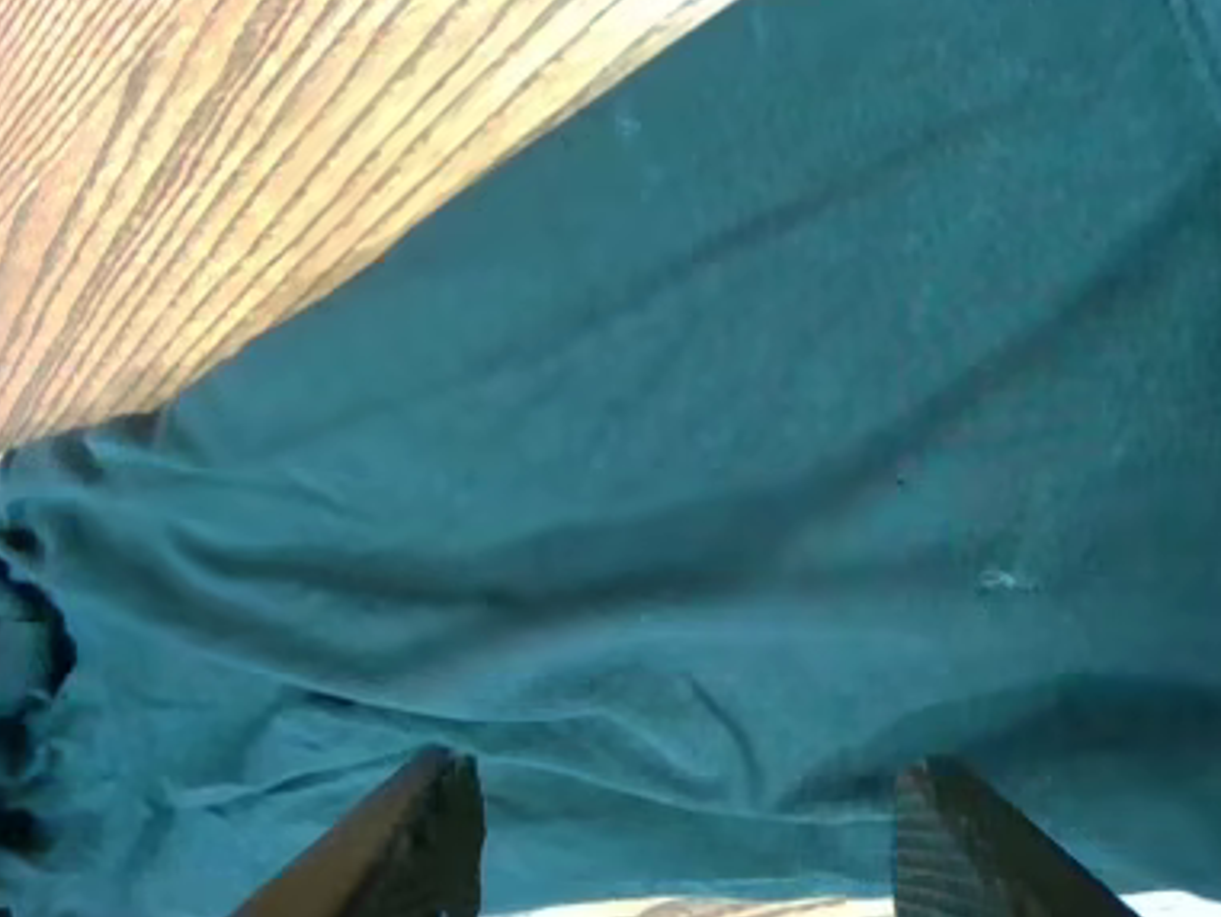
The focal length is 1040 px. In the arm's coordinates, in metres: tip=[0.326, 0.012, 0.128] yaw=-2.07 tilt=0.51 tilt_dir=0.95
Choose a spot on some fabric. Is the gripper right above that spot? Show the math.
Fabric: pixel (1030, 395)
Going straight down, the gripper lands at: (1026, 382)
Error right in the picture ~ 0.001 m
Error up in the picture ~ -0.003 m
Picture right, in the arm's axes = (cos(yaw), sin(yaw)) = (cos(-2.07), sin(-2.07)) = (-0.479, -0.878)
Picture up, in the arm's axes = (-sin(yaw), cos(yaw)) = (0.878, -0.479)
Move = error right * picture right + error up * picture up = 0.001 * (-0.479, -0.878) + (-0.003) * (0.878, -0.479) = (-0.003, 0.001) m
Goal = tip + move = (0.326, 0.012) + (-0.003, 0.001) = (0.323, 0.013) m
Distance to move = sqrt((-0.003)**2 + 0.001**2) = 0.003 m
Lined up (within 0.02 m)? 0.003 < 0.02, so yes
